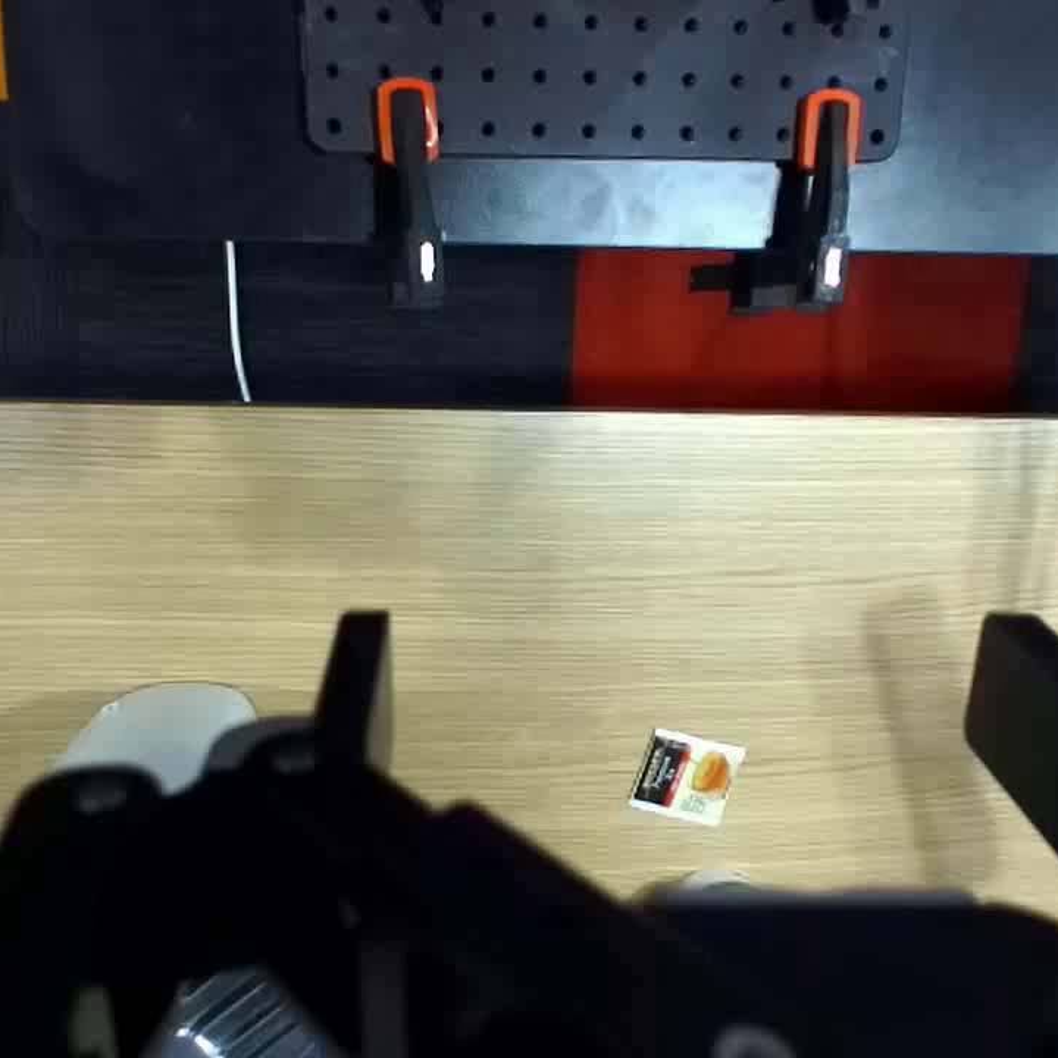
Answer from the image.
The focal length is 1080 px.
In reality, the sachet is 0.064 m wide.
